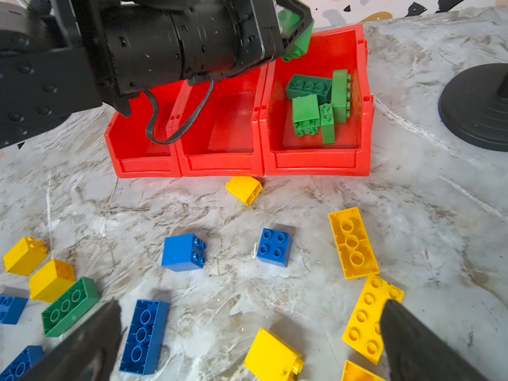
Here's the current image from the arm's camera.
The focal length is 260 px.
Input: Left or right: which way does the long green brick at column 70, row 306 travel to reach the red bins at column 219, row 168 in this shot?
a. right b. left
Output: a. right
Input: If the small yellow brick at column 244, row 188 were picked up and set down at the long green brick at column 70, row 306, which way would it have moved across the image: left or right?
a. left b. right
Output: a. left
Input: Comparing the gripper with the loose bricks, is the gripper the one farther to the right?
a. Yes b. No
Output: a. Yes
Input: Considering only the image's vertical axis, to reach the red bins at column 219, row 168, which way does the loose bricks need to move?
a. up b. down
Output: a. up
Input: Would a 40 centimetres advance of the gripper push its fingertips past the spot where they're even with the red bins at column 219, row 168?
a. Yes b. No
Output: a. Yes
